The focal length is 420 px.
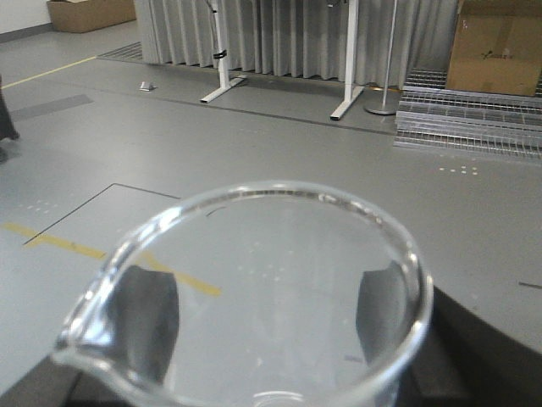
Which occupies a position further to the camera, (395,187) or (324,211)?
(395,187)

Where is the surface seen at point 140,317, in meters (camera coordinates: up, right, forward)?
(-0.038, -0.039, 0.127)

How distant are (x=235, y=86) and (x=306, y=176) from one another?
1.587 m

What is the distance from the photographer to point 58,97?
3387 millimetres

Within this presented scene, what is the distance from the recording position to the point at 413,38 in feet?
9.909

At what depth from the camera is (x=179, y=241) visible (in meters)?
0.162

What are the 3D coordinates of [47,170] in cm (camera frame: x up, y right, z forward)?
(10.7, -122.6, 233.5)

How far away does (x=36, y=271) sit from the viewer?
5.315 feet

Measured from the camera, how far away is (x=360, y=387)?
9.0 centimetres

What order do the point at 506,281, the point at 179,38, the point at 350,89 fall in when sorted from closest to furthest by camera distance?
the point at 506,281 < the point at 350,89 < the point at 179,38

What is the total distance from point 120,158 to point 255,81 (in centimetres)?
153.0

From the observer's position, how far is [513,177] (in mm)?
2090

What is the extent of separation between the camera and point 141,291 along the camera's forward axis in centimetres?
13.3

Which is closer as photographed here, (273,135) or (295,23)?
(273,135)

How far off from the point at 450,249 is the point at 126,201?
1.455m

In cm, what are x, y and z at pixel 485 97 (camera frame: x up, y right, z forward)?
(54.0, 127.3, 249.5)

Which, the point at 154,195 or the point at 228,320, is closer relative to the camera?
the point at 228,320

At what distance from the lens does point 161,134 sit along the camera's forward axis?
2696 mm

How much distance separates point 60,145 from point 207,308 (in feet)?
6.373

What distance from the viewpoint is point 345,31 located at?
10.324 feet

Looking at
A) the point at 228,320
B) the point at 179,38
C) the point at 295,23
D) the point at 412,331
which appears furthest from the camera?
the point at 179,38

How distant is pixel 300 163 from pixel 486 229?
3.161ft

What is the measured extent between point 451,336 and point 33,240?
6.568ft
